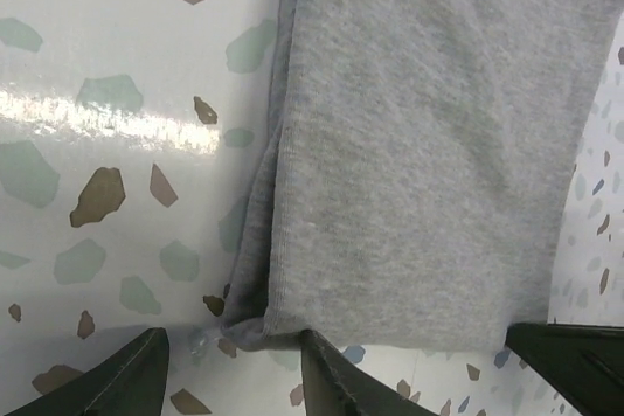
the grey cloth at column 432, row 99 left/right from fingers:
7.8 cm to the right
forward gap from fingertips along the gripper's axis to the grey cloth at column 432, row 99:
8.5 cm
